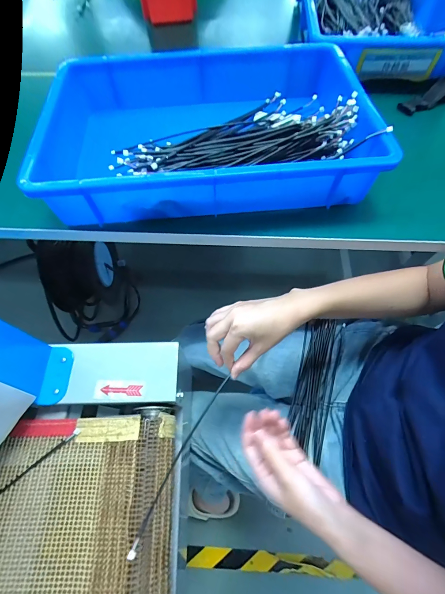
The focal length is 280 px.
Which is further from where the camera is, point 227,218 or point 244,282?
point 244,282

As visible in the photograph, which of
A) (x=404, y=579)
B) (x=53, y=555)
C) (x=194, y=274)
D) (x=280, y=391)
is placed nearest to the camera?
(x=404, y=579)

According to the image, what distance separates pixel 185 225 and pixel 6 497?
0.41m

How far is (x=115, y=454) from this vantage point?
0.36 metres

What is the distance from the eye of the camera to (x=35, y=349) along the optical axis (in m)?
0.39

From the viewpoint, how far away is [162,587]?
1.055 ft

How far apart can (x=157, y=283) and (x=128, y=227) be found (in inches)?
29.21

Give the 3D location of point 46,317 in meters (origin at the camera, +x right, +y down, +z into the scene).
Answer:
(-0.677, 0.081, 1.086)

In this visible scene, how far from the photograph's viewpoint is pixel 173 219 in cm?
37.5

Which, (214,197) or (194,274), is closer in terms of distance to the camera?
(214,197)

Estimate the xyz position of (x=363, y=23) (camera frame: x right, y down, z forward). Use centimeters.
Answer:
(26.3, -51.1, 52.8)

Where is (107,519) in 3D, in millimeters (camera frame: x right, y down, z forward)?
(-137, 264, 335)

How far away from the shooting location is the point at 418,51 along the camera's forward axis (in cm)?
46.3

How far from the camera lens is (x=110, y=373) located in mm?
406

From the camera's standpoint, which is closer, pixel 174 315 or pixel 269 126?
pixel 269 126

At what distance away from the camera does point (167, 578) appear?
1.080 ft

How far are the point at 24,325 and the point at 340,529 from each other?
46.59 inches

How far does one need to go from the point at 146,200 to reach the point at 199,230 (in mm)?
73

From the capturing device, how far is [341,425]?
429 mm

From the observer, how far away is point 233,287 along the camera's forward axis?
1.13 meters

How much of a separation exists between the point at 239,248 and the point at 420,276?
0.775ft

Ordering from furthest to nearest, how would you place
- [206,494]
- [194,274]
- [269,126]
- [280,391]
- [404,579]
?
[194,274] → [206,494] → [280,391] → [269,126] → [404,579]

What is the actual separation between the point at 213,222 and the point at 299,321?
17.0 cm
